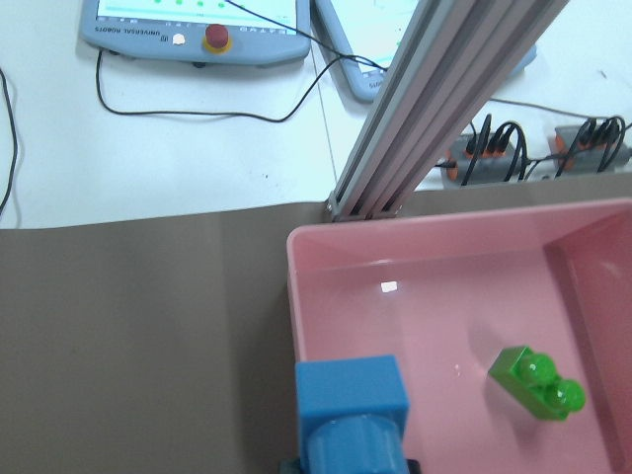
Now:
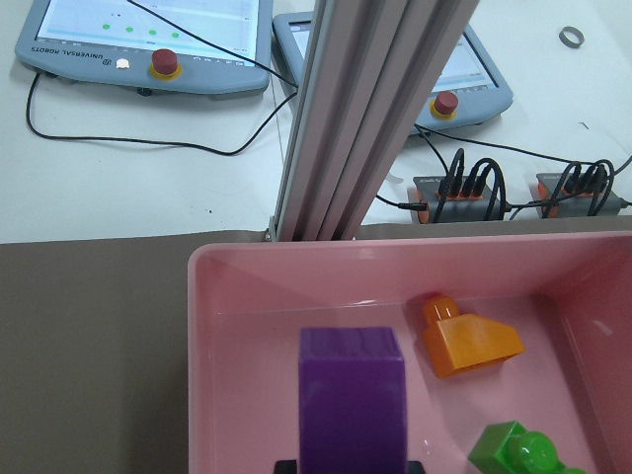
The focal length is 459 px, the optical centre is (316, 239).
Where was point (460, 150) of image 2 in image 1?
[488, 115]
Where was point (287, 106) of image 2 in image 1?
[328, 72]
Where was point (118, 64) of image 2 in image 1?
[175, 40]
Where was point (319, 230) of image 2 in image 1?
[374, 203]
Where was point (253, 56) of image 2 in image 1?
[294, 24]
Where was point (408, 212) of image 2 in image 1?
[438, 169]
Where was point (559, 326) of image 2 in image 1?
[566, 270]
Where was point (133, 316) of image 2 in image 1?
[231, 275]
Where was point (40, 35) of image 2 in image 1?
[100, 13]
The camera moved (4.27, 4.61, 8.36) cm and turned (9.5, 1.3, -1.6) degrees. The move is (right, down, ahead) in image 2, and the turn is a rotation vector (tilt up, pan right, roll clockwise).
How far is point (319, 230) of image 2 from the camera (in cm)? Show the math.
Same point in image 1: (374, 203)
Lens distortion: small
Corrected for the turn = (374, 203) rotated by (-9.5, -1.3, 1.6) degrees = (363, 281)
Shift in y = 281 - 230 = 51 px
Pixels from centre = 281 - 239 = 42 px
Depth = (focal length × move down - pixels from centre × move ahead) / shift = (459 × 4.61 - 42 × 8.36) / 51 = (2115.99 - 351.12) / 51 = 1764.87 / 51 = 34.6 cm
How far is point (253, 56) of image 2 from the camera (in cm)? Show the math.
Same point in image 1: (294, 24)
Lens distortion: small
Corrected for the turn = (294, 24) rotated by (-9.5, -1.3, 1.6) degrees = (290, 110)
Shift in y = 110 - 56 = 54 px
Pixels from centre = 110 - 239 = -129 px
Depth = (focal length × move down - pixels from centre × move ahead) / shift = (459 × 4.61 - (-129) × 8.36) / 54 = (2115.99 - (-1078.44)) / 54 = 3194.43 / 54 = 59.2 cm
